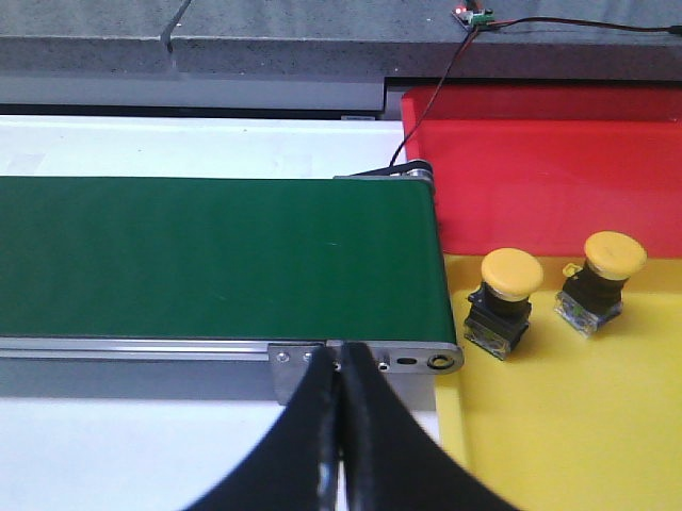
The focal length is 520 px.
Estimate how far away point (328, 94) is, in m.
0.587
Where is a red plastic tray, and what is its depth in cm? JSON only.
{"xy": [540, 165], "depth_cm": 53.5}
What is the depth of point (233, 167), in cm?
54.4
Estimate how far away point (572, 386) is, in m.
0.360
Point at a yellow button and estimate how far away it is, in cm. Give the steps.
Location: (509, 270)
Edges: (492, 251), (531, 292)
Size in pixels = sqrt((531 - 492)**2 + (292 - 251)**2) = 57 px
Real size ~ 3.6 cm
Depth = focal length * real size / size in pixels = 520 * 3.6 / 57 = 32.8 cm
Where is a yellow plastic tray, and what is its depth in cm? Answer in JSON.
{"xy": [569, 425], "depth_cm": 34.1}
